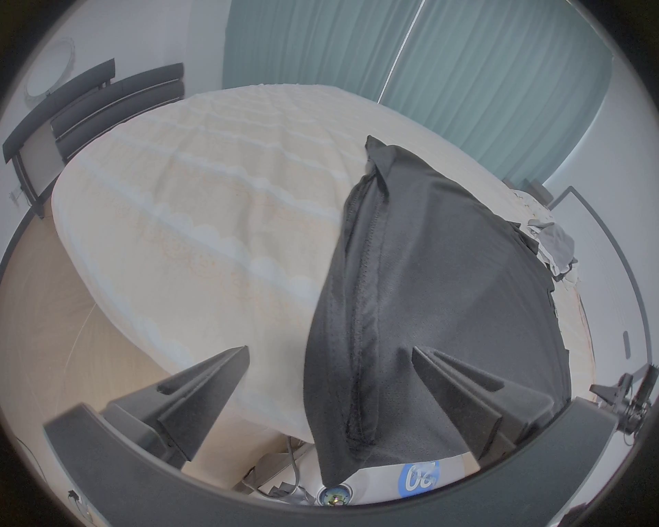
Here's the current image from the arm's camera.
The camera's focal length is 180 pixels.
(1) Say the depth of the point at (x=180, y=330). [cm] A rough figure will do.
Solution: 9 cm
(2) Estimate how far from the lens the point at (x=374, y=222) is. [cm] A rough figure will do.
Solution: 16 cm
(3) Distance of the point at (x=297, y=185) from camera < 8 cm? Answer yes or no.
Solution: no
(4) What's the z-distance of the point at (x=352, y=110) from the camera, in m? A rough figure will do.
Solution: 0.48 m
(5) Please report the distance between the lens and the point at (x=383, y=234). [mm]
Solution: 158 mm
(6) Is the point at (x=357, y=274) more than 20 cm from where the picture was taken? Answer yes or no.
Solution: no
